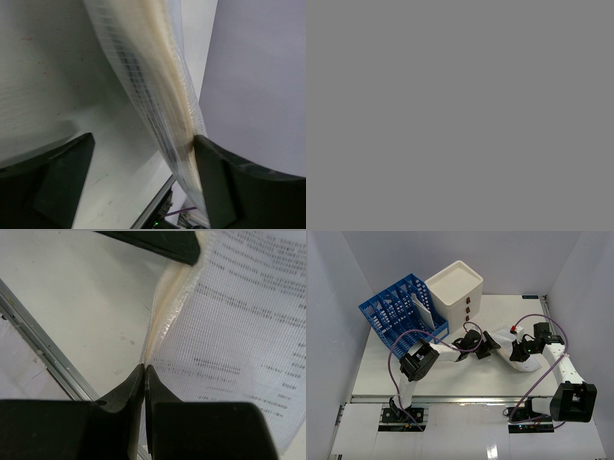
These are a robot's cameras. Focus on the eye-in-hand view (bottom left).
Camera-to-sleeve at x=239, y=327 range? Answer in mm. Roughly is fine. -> about 212 mm
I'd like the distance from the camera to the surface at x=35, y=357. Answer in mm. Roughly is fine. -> about 321 mm
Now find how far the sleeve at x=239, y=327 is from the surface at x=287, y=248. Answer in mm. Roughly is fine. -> about 92 mm
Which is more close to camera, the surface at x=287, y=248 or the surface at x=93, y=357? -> the surface at x=287, y=248
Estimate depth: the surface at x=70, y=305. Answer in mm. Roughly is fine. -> about 283 mm
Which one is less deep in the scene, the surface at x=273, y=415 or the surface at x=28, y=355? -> the surface at x=273, y=415
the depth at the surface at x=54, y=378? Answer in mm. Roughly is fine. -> about 320 mm
